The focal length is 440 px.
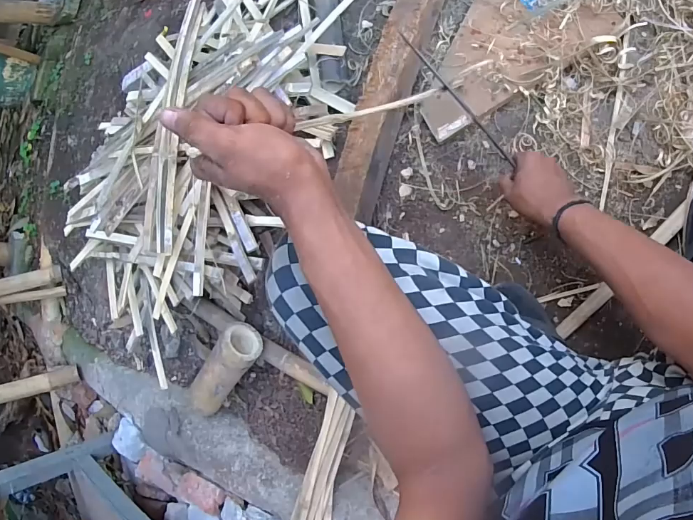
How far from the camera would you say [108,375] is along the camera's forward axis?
1124 millimetres

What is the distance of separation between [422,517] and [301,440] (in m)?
0.550

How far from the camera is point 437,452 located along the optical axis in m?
0.319

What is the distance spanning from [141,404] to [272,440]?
1.404 ft

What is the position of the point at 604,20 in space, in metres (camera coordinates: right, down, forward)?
(0.365, -0.378, 0.509)

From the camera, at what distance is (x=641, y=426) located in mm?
246

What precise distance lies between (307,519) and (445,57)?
0.845 meters

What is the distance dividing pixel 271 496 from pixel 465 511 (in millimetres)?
606

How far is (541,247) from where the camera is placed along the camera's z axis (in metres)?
0.610

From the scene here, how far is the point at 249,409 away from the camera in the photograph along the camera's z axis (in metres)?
0.902

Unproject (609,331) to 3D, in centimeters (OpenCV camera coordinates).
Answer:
(38.1, 10.8, 55.3)

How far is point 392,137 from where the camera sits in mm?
712

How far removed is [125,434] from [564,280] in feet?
3.650

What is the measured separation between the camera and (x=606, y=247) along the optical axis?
1.204 ft

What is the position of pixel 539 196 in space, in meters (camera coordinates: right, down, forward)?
(0.216, -0.074, 0.459)

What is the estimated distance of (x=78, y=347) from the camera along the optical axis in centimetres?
123.2

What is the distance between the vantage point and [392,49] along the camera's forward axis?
669 mm

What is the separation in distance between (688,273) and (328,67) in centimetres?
68.9
